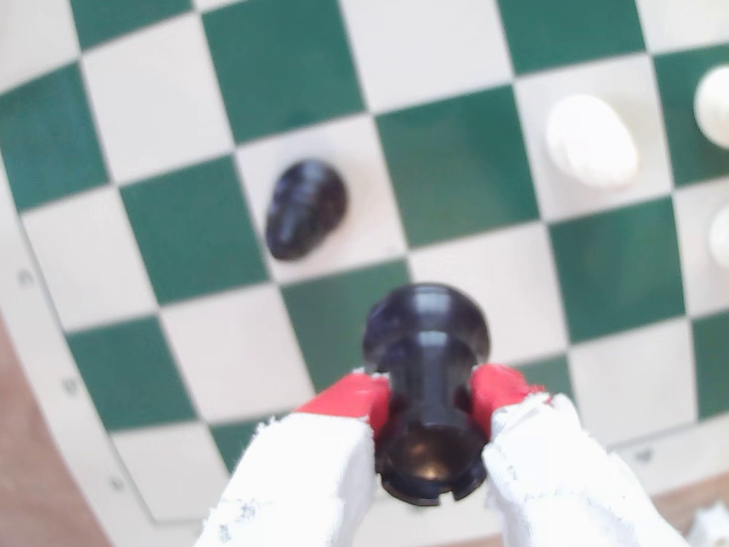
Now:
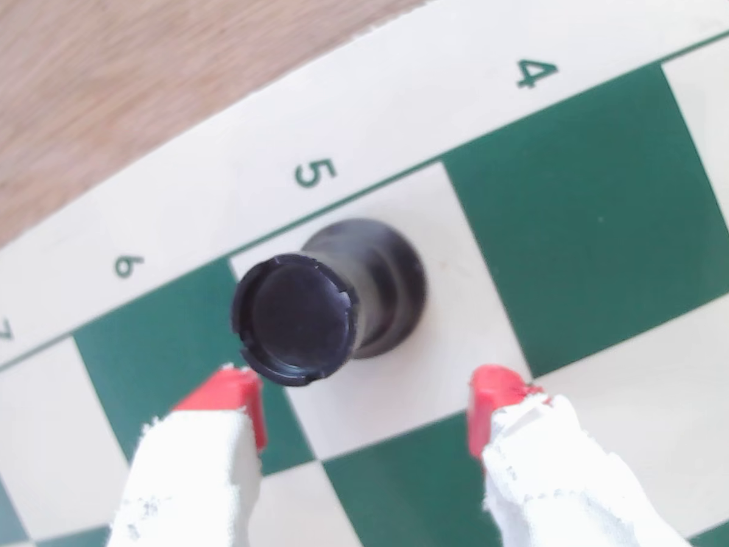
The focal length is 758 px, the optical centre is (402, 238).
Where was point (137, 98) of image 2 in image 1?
out of view
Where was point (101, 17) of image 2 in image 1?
out of view
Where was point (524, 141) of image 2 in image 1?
out of view
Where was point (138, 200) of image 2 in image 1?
out of view
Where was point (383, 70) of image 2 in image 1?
out of view
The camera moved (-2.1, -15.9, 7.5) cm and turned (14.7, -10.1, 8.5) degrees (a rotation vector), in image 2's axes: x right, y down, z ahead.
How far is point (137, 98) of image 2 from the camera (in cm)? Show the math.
In image 1: out of view, so can't triangulate
Depth: about 12.6 cm
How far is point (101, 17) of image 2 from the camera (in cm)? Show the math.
In image 1: out of view, so can't triangulate
Depth: about 12.7 cm
